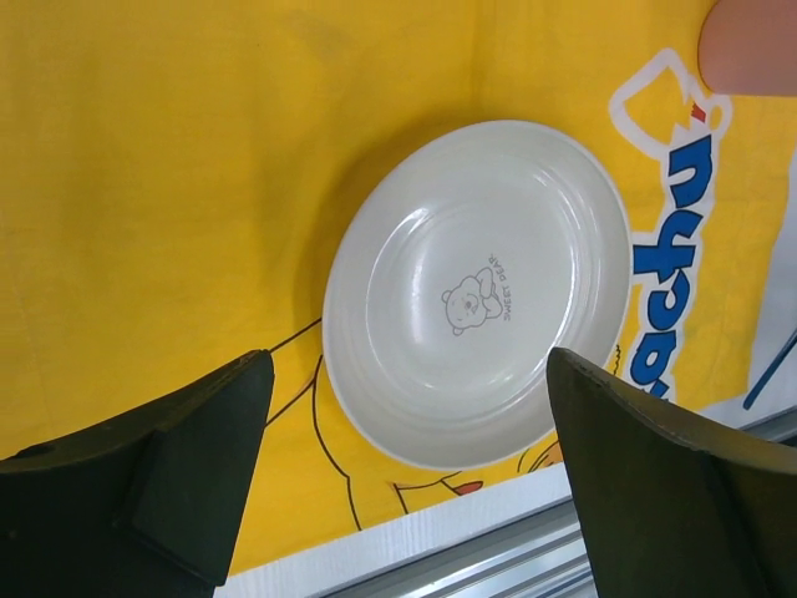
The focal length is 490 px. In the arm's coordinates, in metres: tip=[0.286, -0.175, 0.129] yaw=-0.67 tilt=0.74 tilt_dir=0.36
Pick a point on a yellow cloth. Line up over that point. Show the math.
Yellow cloth: pixel (197, 146)
Spot straight below the gripper: (328, 297)
Error right in the image: about -0.049 m
Error up in the image: about 0.068 m
Image right, in the arm's axes = (cos(yaw), sin(yaw)) = (cos(-0.67), sin(-0.67)) = (0.784, -0.621)
Image up, in the arm's axes = (-sin(yaw), cos(yaw)) = (0.621, 0.784)
Move = error right * image right + error up * image up = -0.049 * (0.784, -0.621) + 0.068 * (0.621, 0.784) = (0.004, 0.084) m
Goal = tip + move = (0.286, -0.175) + (0.004, 0.084) = (0.290, -0.091) m
Length of the move = sqrt(0.004^2 + 0.084^2) = 0.084 m
Lined up already (within 0.02 m)? 0.084 >= 0.02, so no
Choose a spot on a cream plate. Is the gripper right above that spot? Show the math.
Cream plate: pixel (482, 258)
Spot straight below the gripper: (328, 297)
Error right in the image: about 0.098 m
Error up in the image: about 0.009 m
Image right, in the arm's axes = (cos(yaw), sin(yaw)) = (cos(-0.67), sin(-0.67)) = (0.784, -0.621)
Image up, in the arm's axes = (-sin(yaw), cos(yaw)) = (0.621, 0.784)
Move = error right * image right + error up * image up = 0.098 * (0.784, -0.621) + 0.009 * (0.621, 0.784) = (0.082, -0.054) m
Goal = tip + move = (0.286, -0.175) + (0.082, -0.054) = (0.368, -0.229) m
Length of the move = sqrt(0.082^2 + (-0.054)^2) = 0.098 m
Lined up (within 0.02 m)? 0.098 >= 0.02, so no
